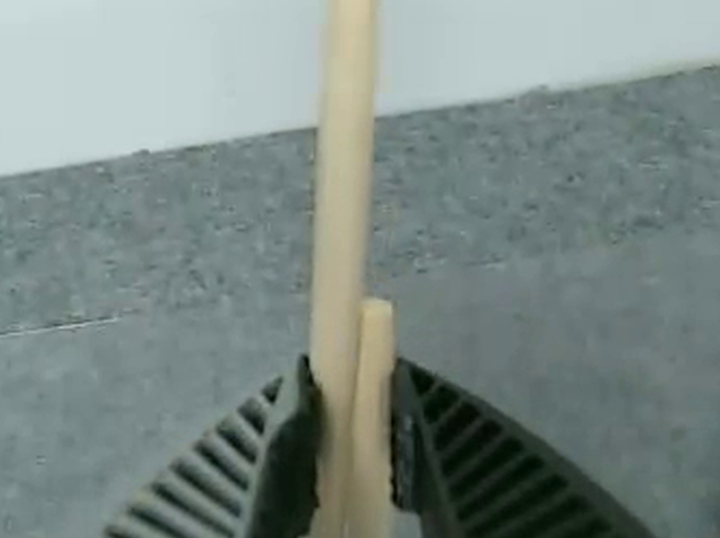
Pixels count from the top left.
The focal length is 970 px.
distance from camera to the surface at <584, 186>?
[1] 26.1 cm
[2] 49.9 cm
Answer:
[2]
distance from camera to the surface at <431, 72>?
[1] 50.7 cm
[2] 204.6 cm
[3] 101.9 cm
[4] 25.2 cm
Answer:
[1]
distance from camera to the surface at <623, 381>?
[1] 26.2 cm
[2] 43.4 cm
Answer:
[2]
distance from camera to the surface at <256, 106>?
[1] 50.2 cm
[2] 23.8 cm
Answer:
[1]
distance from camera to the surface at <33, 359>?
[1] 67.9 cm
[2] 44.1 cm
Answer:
[2]
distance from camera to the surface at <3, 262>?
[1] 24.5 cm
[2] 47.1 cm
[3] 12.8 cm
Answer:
[2]
